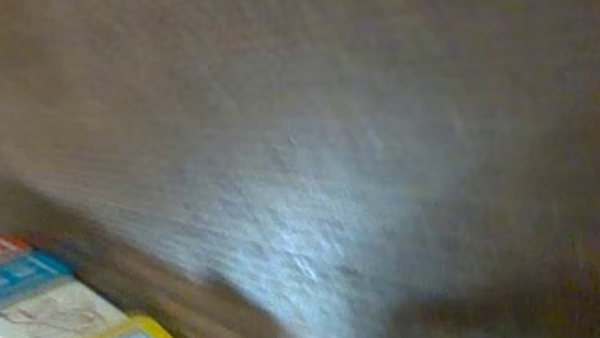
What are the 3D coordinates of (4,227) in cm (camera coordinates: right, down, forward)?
(-11.0, 2.2, 21.1)

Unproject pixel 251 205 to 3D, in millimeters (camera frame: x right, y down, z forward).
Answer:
(-8, 6, 101)

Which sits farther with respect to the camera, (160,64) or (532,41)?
(160,64)

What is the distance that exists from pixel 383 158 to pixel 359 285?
2.0cm

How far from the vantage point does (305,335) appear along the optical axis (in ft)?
0.33

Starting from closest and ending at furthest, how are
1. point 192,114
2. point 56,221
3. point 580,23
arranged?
point 580,23
point 192,114
point 56,221

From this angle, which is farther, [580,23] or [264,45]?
[264,45]

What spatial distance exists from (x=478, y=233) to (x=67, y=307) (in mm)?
116

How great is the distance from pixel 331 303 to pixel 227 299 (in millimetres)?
28

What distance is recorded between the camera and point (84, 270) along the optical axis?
0.16 metres

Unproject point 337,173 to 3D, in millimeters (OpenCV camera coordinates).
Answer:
(5, 1, 86)

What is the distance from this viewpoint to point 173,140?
0.371ft

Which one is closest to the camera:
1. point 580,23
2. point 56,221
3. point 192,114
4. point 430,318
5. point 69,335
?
point 580,23

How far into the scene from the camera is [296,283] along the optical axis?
9.9 cm

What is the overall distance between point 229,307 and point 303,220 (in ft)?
0.10

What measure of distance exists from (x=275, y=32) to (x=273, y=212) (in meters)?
0.03

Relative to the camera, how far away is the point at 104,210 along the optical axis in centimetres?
14.4

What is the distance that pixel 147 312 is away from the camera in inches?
5.60

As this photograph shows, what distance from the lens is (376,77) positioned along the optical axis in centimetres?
7.7

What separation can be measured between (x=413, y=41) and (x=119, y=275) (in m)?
0.10

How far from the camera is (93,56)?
12.6cm

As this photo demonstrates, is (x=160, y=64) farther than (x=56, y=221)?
No

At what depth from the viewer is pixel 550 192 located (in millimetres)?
66
